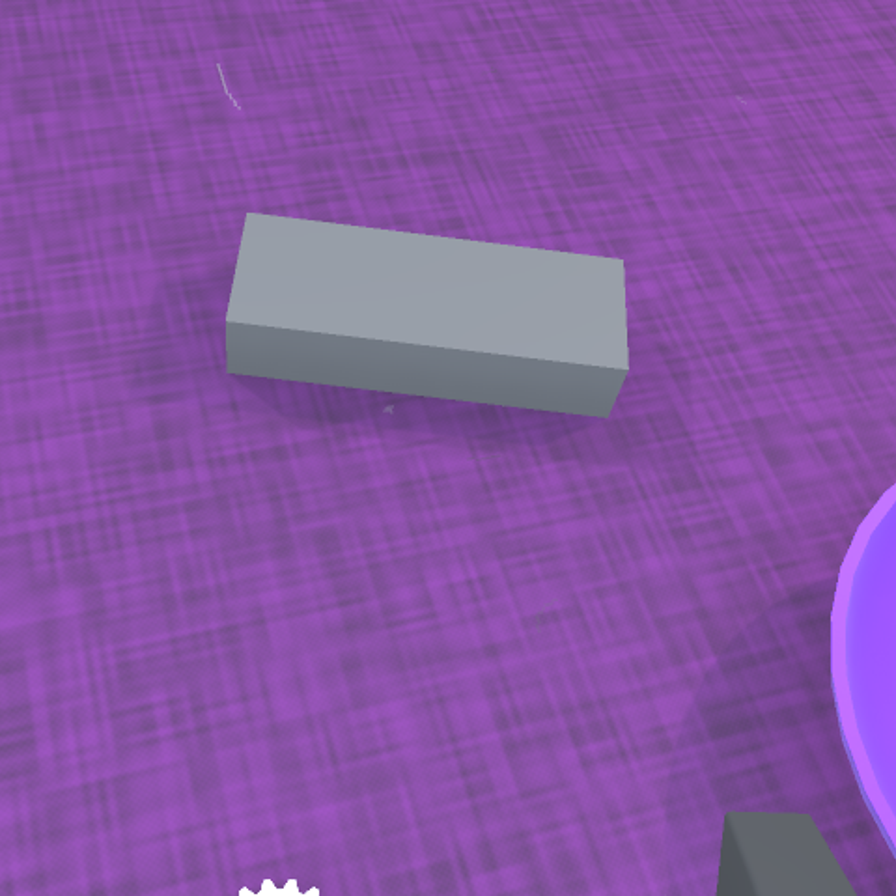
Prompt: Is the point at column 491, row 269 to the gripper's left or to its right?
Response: right

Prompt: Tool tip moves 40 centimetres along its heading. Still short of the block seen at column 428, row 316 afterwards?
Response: Nope.

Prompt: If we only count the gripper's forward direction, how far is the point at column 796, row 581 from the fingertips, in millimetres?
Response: 149

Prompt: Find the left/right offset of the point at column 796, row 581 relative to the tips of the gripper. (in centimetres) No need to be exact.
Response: right by 10

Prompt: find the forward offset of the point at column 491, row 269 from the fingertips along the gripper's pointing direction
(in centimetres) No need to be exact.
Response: 19

